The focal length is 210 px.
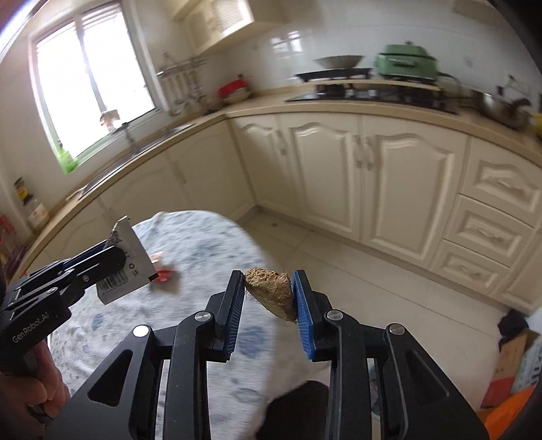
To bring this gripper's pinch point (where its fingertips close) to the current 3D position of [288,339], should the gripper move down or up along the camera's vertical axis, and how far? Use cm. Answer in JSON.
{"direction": "down", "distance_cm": 9.3}

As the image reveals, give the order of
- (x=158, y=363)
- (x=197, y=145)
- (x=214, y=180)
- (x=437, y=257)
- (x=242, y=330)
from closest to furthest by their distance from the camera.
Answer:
(x=158, y=363) → (x=242, y=330) → (x=437, y=257) → (x=197, y=145) → (x=214, y=180)

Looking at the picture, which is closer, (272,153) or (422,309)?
(422,309)

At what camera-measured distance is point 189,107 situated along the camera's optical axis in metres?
1.39

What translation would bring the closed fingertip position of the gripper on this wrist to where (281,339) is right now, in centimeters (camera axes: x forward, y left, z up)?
(7.0, -1.5, -9.0)

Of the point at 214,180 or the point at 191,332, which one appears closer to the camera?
the point at 191,332

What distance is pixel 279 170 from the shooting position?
110.3cm

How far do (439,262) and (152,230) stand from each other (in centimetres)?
107.0

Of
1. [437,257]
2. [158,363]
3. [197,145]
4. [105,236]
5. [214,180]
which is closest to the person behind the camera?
[158,363]

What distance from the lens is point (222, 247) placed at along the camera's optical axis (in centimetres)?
33.0

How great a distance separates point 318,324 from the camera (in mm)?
74

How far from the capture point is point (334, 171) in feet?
2.79

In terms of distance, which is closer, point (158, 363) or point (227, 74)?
point (158, 363)

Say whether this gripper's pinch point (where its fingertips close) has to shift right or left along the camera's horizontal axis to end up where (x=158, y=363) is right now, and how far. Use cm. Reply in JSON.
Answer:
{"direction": "left", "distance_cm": 4.3}

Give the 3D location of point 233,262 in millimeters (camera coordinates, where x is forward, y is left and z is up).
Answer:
(299, 47, -59)

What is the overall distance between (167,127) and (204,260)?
1.43m

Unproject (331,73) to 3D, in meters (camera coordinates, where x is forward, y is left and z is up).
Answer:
(0.660, -0.263, 0.600)

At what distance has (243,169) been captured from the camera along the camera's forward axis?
1.30m

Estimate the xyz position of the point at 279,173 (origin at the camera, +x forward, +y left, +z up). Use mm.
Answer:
(1116, -72, 268)

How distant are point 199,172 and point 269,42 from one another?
1.09 meters

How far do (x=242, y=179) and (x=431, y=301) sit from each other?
129.3 cm

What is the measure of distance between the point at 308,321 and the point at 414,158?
0.72 meters

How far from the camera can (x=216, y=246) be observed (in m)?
0.34

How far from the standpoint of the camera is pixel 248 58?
1.29m

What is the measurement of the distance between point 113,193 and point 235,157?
74.0 centimetres

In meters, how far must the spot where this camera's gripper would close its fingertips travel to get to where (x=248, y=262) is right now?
0.17

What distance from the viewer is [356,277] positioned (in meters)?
0.94
